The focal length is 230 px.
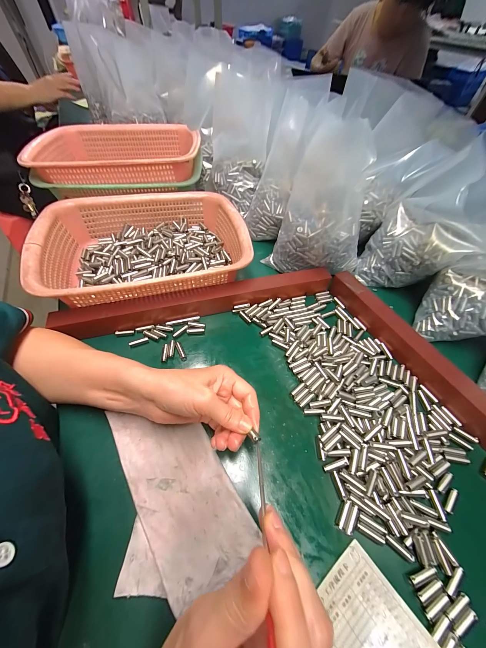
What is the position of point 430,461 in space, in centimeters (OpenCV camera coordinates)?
(19.5, 14.2, 24.4)

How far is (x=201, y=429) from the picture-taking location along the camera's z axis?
26.4 centimetres

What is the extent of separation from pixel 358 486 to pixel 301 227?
32.5 centimetres

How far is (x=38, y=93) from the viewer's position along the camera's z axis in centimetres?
75.4

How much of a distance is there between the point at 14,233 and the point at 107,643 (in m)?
1.37

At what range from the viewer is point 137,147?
0.53 meters

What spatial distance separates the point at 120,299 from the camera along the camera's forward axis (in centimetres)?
31.6

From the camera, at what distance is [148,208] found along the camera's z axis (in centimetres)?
41.9

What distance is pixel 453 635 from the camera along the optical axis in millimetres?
180

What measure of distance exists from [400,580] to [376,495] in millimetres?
60

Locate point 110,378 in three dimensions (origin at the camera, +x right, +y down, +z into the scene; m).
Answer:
(-0.128, 0.052, 0.228)

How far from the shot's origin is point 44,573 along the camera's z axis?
0.14 m

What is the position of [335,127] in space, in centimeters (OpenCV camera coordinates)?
(11.2, -23.8, 28.5)

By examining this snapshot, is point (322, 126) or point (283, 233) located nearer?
point (322, 126)

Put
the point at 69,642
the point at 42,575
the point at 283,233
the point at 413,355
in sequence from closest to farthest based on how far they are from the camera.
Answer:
the point at 42,575 < the point at 69,642 < the point at 413,355 < the point at 283,233

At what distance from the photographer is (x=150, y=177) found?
0.41 metres

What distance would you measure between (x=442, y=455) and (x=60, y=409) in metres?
0.43

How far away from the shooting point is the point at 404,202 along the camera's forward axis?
349 millimetres

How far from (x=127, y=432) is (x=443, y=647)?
1.027 feet

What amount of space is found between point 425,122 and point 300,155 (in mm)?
204

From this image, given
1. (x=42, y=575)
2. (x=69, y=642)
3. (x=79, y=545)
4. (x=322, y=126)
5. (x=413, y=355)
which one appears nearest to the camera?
(x=42, y=575)

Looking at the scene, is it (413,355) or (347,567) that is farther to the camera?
(413,355)
